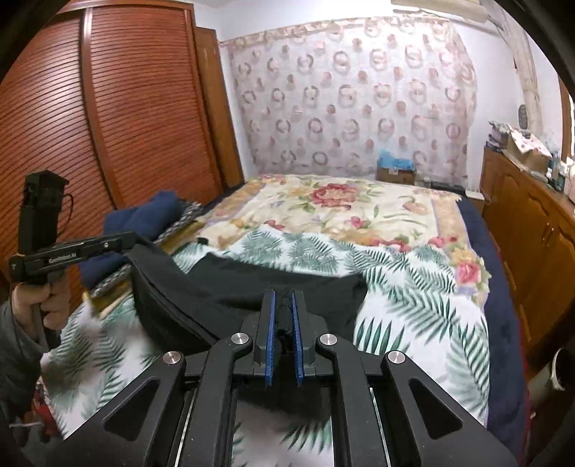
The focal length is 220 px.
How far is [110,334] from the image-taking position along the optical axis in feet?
0.873

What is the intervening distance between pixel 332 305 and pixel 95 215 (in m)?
0.991

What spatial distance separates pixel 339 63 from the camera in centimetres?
137.5

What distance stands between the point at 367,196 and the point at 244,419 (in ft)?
3.770

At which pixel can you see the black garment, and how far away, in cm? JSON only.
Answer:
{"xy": [230, 287], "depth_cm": 31.0}

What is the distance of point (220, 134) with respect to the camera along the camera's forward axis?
51.35 inches

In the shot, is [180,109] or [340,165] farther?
[340,165]

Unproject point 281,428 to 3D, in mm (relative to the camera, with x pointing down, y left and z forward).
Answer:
(177, -1, 152)

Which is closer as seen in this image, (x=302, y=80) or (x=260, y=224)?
(x=260, y=224)

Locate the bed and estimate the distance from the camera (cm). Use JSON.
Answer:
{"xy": [263, 242], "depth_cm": 84.9}

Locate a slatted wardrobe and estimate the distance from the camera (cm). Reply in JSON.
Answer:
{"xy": [108, 115], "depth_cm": 63.1}

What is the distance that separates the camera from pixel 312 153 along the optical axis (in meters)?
1.957

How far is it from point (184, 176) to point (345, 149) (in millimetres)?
1377

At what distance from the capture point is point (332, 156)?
1.893m

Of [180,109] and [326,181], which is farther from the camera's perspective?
[326,181]

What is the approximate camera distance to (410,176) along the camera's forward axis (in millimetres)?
1470

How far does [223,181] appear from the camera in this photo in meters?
1.419

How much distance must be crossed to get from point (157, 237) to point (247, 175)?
2112 mm

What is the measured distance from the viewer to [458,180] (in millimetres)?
1428

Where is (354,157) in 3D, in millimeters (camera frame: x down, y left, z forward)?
(-726, -657, 1810)
